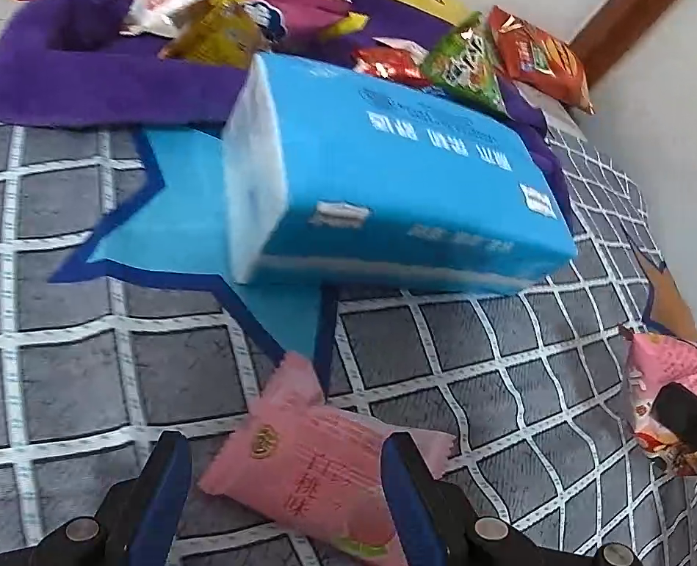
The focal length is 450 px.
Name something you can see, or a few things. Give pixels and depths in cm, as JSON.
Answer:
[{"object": "flat pink packet", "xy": [319, 478], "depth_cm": 12.8}]

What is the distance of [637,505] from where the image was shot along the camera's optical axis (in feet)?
0.727

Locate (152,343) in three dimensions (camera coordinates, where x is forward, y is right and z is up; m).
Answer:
(0.143, -0.067, -0.020)

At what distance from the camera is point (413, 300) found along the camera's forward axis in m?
0.209

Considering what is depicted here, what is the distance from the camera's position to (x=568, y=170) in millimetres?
402

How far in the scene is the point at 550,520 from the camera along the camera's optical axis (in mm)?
175

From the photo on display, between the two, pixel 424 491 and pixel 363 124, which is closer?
pixel 424 491

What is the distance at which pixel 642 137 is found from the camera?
0.562 metres

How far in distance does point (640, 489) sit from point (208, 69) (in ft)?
1.124

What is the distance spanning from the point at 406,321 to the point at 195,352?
0.311 feet

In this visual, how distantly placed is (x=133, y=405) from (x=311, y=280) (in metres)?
0.085

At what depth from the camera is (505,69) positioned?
1.651ft

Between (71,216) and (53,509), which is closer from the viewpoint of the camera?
(53,509)

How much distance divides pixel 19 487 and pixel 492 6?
2.247 ft

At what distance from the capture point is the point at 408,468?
0.096 metres

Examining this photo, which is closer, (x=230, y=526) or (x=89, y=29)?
(x=230, y=526)

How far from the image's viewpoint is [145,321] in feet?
0.478

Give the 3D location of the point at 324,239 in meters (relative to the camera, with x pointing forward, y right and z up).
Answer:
(0.154, -0.008, 0.015)
